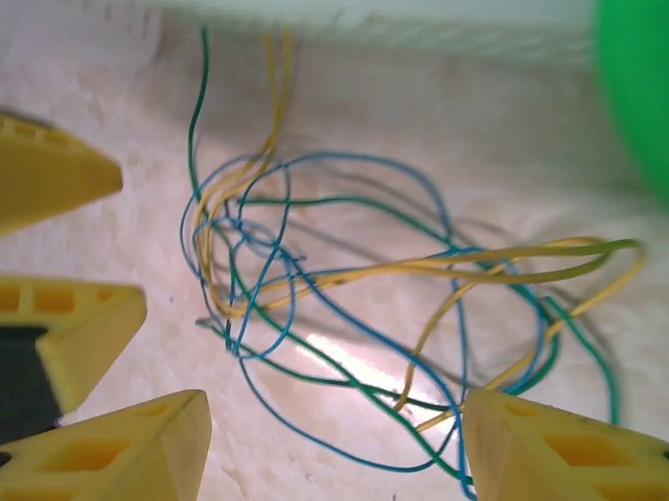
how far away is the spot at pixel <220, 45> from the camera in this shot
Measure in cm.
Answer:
approximately 26 cm
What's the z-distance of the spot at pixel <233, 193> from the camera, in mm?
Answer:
approximately 258 mm
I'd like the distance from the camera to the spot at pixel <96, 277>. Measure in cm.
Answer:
approximately 34 cm
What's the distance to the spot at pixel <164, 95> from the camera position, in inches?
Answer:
approximately 11 in
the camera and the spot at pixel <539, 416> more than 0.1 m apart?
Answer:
no
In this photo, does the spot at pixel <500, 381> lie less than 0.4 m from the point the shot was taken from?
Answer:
yes
